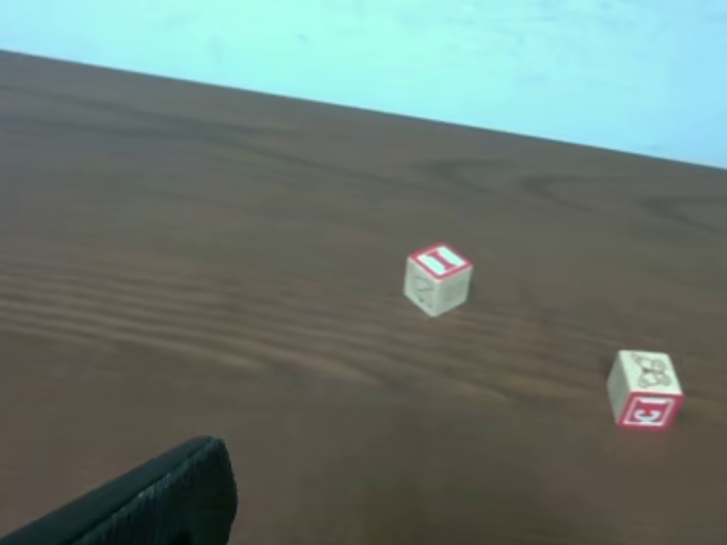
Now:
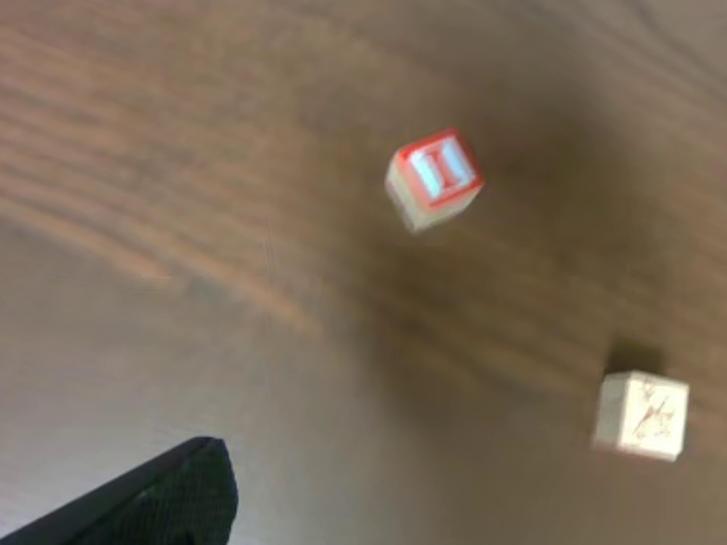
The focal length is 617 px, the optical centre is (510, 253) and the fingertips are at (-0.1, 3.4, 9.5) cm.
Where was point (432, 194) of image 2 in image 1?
[439, 273]
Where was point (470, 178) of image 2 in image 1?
[462, 263]
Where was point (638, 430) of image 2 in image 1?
[641, 383]
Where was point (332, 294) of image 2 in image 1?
[381, 359]
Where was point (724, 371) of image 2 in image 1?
[702, 371]
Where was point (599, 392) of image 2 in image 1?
[606, 391]
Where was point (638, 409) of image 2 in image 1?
[635, 371]
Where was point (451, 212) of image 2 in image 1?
[455, 303]
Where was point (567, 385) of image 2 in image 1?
[578, 392]
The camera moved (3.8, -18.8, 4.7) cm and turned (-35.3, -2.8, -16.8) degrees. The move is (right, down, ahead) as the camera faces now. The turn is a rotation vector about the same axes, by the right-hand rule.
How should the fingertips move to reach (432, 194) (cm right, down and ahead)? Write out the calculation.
Same point in image 1: (439, 273)
Lens distortion: small
With the camera's turn undone = (439, 273) rotated by (35.3, 2.8, 16.8) degrees = (520, -171)
Parallax in y = -171 - 194 = -365 px
Pixels from centre = -171 - 253 = -424 px
Depth = (focal length * move down - pixels from centre * move ahead) / parallax = (617 * (-18.8) - (-424) * 4.7) / (-365) = (-11599.6 - (-1992.8)) / (-365) = -9606.8 / (-365) = 26.3 cm
Right of the camera = (x - centre x) * depth / focal length = (432 - 510) * 26.3 / 617 = -3.3 cm
Down from the camera = (y - centre y) * depth / focal length = (194 - 253) * 26.3 / 617 = -2.5 cm
Offset = (right, down, depth) - fingertips = (-3.3, -2.5, 26.3) - (-0.1, 3.4, 9.5) = (-3.2, -5.9, 16.8) cm
Between the fingers? no
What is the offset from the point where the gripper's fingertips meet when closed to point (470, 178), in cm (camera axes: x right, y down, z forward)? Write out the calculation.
Same point in image 1: (462, 263)
Lens distortion: small
With the camera's turn undone = (462, 263) rotated by (35.3, 2.8, 16.8) degrees = (550, -176)
Parallax in y = -176 - 178 = -354 px
Pixels from centre = -176 - 253 = -429 px
Depth = (focal length * move down - pixels from centre * move ahead) / parallax = (617 * (-18.8) - (-429) * 4.7) / (-354) = (-11599.6 - (-2016.3)) / (-354) = -9583.3 / (-354) = 27.1 cm
Right of the camera = (x - centre x) * depth / focal length = (470 - 510) * 27.1 / 617 = -1.8 cm
Down from the camera = (y - centre y) * depth / focal length = (178 - 253) * 27.1 / 617 = -3.3 cm
Offset = (right, down, depth) - fingertips = (-1.8, -3.3, 27.1) - (-0.1, 3.4, 9.5) = (-1.7, -6.7, 17.6) cm
Between the fingers? no
